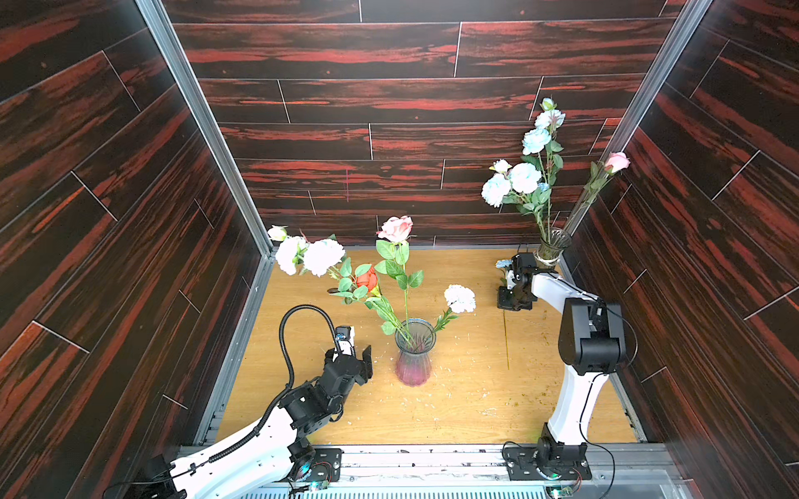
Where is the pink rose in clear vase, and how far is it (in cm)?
(614, 161), 86.4 cm
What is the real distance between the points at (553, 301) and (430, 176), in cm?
55.5
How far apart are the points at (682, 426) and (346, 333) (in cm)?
82.7
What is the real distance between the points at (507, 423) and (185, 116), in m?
1.18
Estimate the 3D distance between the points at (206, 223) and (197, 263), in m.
0.13
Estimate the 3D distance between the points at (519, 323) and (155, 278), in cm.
101.3
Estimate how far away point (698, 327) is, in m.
0.68
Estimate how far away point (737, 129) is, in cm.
59.8
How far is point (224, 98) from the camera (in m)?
0.82
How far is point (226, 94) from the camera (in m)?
0.82
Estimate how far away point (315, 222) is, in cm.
114.3
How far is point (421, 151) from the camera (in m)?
0.92
